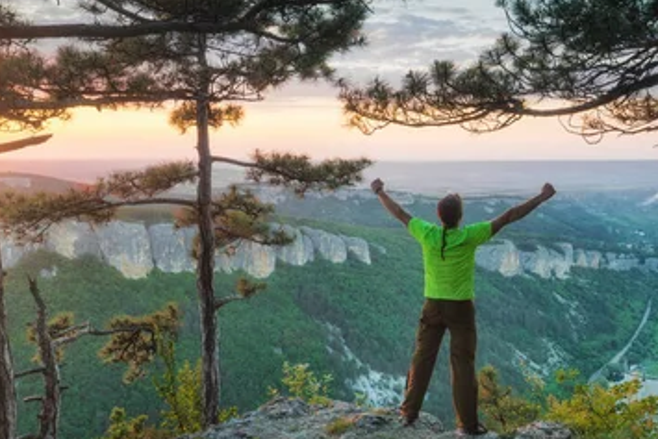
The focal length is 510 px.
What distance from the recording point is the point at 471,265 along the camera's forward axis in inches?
193

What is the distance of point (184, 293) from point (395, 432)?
181ft

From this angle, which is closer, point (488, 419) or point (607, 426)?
point (607, 426)

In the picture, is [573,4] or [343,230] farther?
[343,230]

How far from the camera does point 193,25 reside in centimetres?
433

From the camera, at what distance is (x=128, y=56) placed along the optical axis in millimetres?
8043

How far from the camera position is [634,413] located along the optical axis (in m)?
5.80

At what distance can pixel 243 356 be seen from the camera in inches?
1913

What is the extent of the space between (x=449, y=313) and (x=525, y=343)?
236 feet

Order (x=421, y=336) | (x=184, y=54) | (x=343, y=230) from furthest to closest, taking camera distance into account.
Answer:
1. (x=343, y=230)
2. (x=184, y=54)
3. (x=421, y=336)

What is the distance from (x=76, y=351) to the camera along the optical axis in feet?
133

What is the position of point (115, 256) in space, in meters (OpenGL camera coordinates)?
(-24.24, -4.48, -59.94)

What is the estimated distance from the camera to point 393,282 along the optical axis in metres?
74.3

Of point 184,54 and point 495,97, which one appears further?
point 184,54

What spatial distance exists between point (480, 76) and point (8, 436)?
5478mm

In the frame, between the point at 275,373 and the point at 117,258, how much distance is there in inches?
965

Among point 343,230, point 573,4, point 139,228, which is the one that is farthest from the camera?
point 343,230

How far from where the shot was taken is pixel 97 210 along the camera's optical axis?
9843 millimetres

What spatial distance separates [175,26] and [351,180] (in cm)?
640

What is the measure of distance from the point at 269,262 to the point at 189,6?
66871 millimetres

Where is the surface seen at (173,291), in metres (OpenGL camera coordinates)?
(-17.60, -8.44, -58.91)

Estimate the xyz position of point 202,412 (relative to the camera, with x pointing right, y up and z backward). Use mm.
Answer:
(-2604, -4032, -10485)

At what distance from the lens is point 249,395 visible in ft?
141
